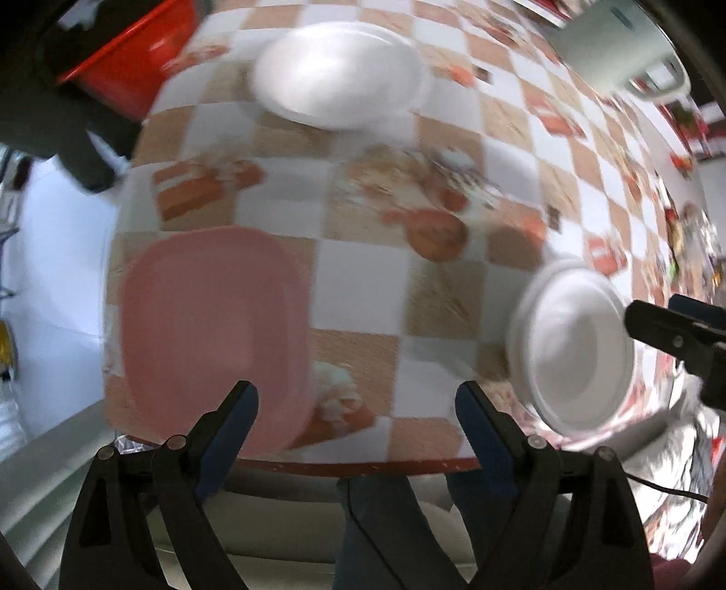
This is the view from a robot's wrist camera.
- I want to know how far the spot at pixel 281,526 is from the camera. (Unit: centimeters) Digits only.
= 45.1
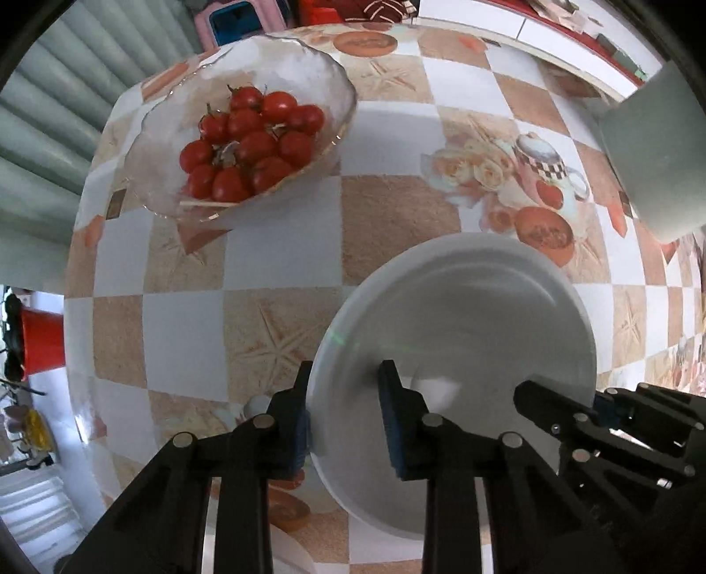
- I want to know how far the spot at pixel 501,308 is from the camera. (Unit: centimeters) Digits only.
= 9.8
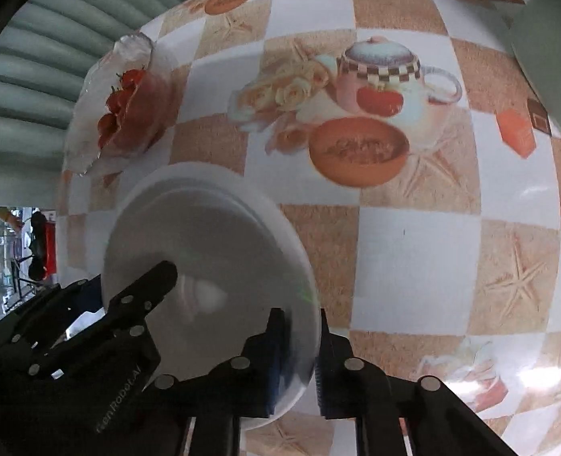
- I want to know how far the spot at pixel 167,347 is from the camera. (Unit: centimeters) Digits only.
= 13.7
